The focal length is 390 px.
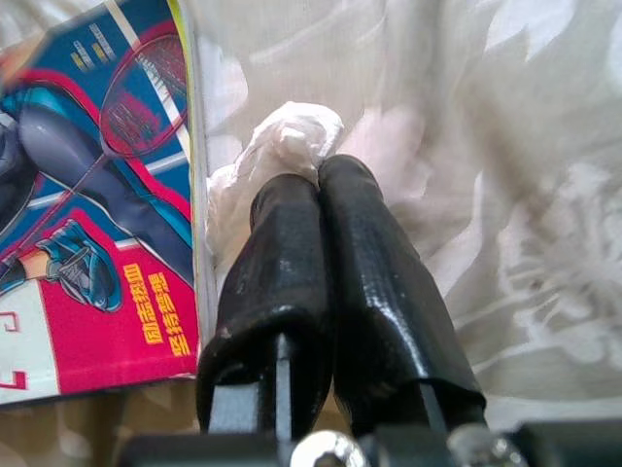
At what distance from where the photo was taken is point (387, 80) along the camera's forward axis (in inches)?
4.75

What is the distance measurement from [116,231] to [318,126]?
83 millimetres

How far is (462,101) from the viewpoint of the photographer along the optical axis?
11.4 centimetres

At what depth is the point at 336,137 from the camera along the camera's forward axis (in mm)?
109

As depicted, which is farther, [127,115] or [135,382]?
[127,115]

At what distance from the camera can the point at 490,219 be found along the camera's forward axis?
107 mm

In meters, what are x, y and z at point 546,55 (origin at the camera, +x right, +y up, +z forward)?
(0.069, 0.051, 0.111)

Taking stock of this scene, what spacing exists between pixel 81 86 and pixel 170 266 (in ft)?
0.302

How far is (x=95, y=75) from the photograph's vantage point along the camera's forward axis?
0.517 ft

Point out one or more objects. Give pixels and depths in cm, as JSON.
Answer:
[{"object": "small crumpled white wad", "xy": [267, 157], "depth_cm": 9.8}]

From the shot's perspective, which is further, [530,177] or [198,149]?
[198,149]

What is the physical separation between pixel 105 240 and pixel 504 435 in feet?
0.435

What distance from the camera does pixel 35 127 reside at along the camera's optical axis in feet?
0.527

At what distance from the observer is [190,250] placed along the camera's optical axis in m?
0.123

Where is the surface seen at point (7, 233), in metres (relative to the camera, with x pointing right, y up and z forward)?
(-0.119, 0.000, 0.153)

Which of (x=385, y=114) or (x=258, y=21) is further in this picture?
(x=258, y=21)

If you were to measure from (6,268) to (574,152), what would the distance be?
0.196m

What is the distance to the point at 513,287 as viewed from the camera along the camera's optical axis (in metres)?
0.102
